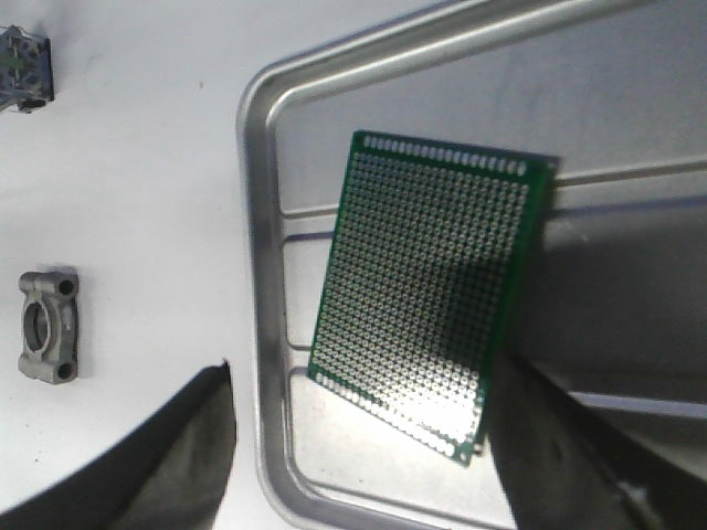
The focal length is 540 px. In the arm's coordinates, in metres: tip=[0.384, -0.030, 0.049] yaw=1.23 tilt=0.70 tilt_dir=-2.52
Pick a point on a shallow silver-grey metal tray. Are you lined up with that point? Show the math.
Shallow silver-grey metal tray: pixel (594, 83)
Where the gripper would land if lowered vertically: (444, 369)
Offset right in the picture ≈ 0.040 m
Offset up in the picture ≈ 0.069 m
Picture right, in the arm's axes = (cos(yaw), sin(yaw)) = (cos(1.23), sin(1.23)) = (0.334, 0.942)
Picture up, in the arm's axes = (-sin(yaw), cos(yaw)) = (-0.942, 0.334)
Move = offset right × picture right + offset up × picture up = 0.040 × (0.334, 0.942) + 0.069 × (-0.942, 0.334) = (-0.052, 0.061) m
New position = tip + move = (0.384, -0.030) + (-0.052, 0.061) = (0.332, 0.031) m
Distance to move = √((-0.052)² + 0.061²) = 0.080 m
Lined up (within 0.02 m)? 0.080 ≥ 0.02, so no
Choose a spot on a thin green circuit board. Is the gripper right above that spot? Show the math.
Thin green circuit board: pixel (435, 221)
Where the gripper would land if lowered vertically: (444, 369)
Offset right in the picture ≈ -0.001 m
Offset up in the picture ≈ 0.040 m
Picture right, in the arm's axes = (cos(yaw), sin(yaw)) = (cos(1.23), sin(1.23)) = (0.334, 0.942)
Picture up, in the arm's axes = (-sin(yaw), cos(yaw)) = (-0.942, 0.334)
Move = offset right × picture right + offset up × picture up = -0.001 × (0.334, 0.942) + 0.040 × (-0.942, 0.334) = (-0.038, 0.012) m
New position = tip + move = (0.384, -0.030) + (-0.038, 0.012) = (0.346, -0.018) m
Distance to move = √((-0.038)² + 0.012²) = 0.040 m
Lined up (within 0.02 m)? 0.040 ≥ 0.02, so no
